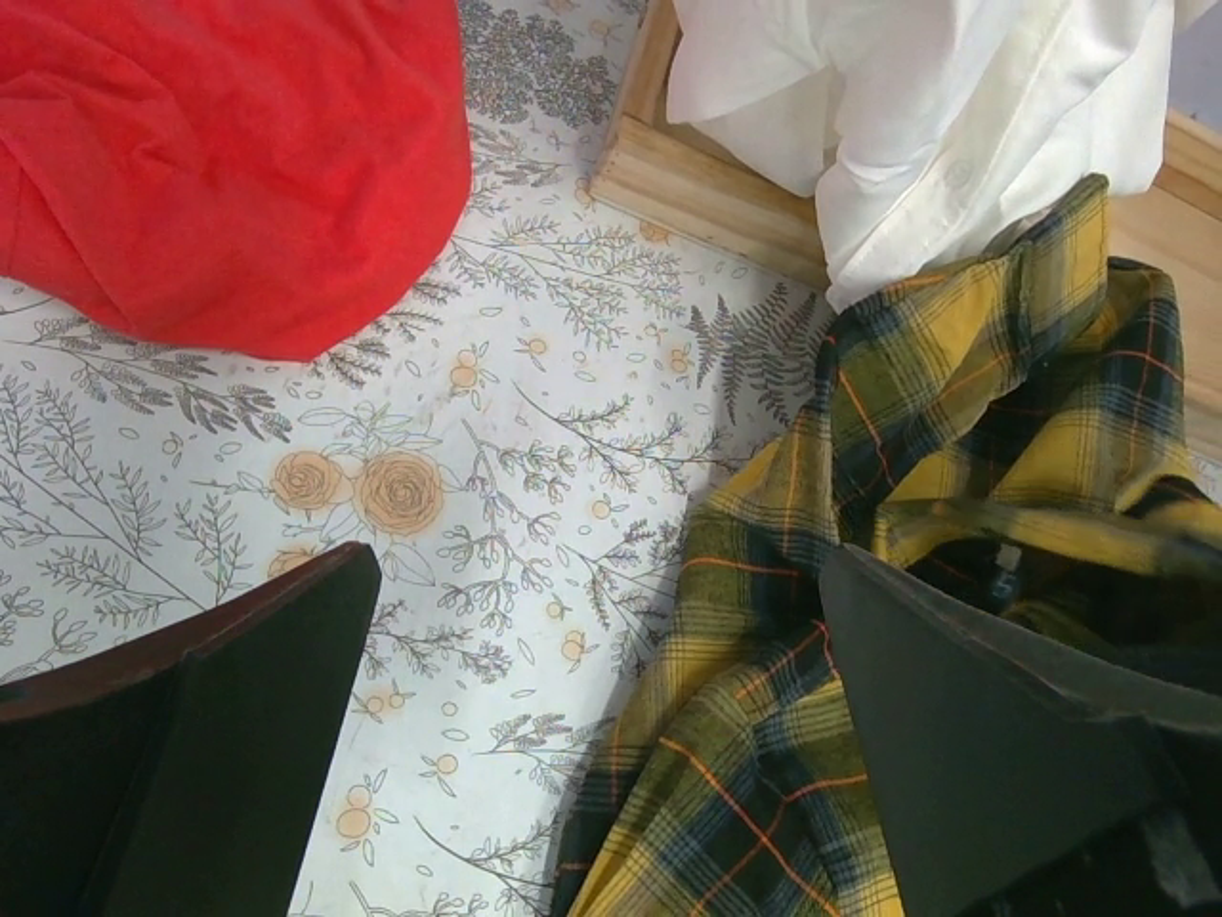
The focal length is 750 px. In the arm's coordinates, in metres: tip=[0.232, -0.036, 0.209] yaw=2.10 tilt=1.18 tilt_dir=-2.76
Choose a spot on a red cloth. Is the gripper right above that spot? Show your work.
Red cloth: at (235, 172)
Going straight down, the gripper lands at: (459, 627)
Offset right in the image ≈ -0.113 m
Offset up in the image ≈ 0.191 m
Image right, in the arm's axes = (cos(yaw), sin(yaw)) = (cos(2.10), sin(2.10)) = (-0.505, 0.863)
Image up, in the arm's axes = (-sin(yaw), cos(yaw)) = (-0.863, -0.505)
Move = offset right · image right + offset up · image up = -0.113 · (-0.505, 0.863) + 0.191 · (-0.863, -0.505) = (-0.108, -0.194) m
New position = tip + move = (0.232, -0.036) + (-0.108, -0.194) = (0.124, -0.230) m
Length of the move = √((-0.108)² + (-0.194)²) = 0.222 m
Lined up (within 0.02 m)? 0.222 ≥ 0.02, so no
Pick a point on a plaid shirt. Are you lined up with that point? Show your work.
Plaid shirt: at (1012, 381)
Going straight down, the gripper lands at: (459, 627)
Offset right in the image ≈ 0.267 m
Offset up in the image ≈ 0.125 m
Image right, in the arm's axes = (cos(yaw), sin(yaw)) = (cos(2.10), sin(2.10)) = (-0.505, 0.863)
Image up, in the arm's axes = (-sin(yaw), cos(yaw)) = (-0.863, -0.505)
Move = offset right · image right + offset up · image up = 0.267 · (-0.505, 0.863) + 0.125 · (-0.863, -0.505) = (-0.243, 0.167) m
New position = tip + move = (0.232, -0.036) + (-0.243, 0.167) = (-0.011, 0.131) m
Length of the move = √((-0.243)² + 0.167²) = 0.295 m
Lined up (within 0.02 m)? 0.295 ≥ 0.02, so no
